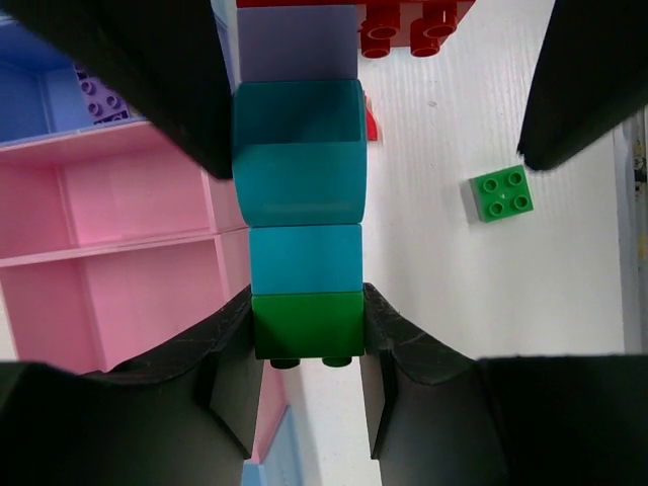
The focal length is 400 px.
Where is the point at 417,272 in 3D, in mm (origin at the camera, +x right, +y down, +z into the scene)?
(67, 18, 294)

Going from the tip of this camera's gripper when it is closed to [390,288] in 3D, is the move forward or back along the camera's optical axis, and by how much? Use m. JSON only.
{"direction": "forward", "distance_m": 0.149}

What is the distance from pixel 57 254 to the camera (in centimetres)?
25.7

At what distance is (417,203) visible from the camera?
11.33 inches

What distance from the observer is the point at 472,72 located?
27.1cm

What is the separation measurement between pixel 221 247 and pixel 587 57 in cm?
20.2

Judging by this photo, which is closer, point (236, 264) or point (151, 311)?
point (236, 264)

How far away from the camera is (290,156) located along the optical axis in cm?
9.7

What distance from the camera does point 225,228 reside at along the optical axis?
24.6cm

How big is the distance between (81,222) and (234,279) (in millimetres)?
170

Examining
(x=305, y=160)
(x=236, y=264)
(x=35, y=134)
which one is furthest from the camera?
(x=35, y=134)

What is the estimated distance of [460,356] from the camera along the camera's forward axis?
7.9 cm

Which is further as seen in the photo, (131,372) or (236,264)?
(236,264)

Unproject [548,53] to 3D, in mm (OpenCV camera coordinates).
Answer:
(48, -43, 85)

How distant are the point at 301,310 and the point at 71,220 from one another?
0.298 meters

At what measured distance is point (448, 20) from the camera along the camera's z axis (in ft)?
0.358

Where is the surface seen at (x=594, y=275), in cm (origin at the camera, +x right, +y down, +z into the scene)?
(18.9, 1.9, 27.6)

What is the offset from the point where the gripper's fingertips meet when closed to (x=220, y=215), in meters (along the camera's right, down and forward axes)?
(-0.059, -0.037, 0.093)

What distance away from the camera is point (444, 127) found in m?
0.279

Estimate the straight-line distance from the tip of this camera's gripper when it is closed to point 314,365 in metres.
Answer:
0.183

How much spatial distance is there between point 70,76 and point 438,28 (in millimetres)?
316

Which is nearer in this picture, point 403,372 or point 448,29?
point 403,372

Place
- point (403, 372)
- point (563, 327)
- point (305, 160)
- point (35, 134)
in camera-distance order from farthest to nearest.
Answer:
point (35, 134)
point (563, 327)
point (305, 160)
point (403, 372)

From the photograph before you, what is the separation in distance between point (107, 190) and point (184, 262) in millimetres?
87

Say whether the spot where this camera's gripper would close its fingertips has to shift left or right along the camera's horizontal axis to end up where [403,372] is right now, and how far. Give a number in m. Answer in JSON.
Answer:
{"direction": "right", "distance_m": 0.019}

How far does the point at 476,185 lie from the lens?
26.4cm
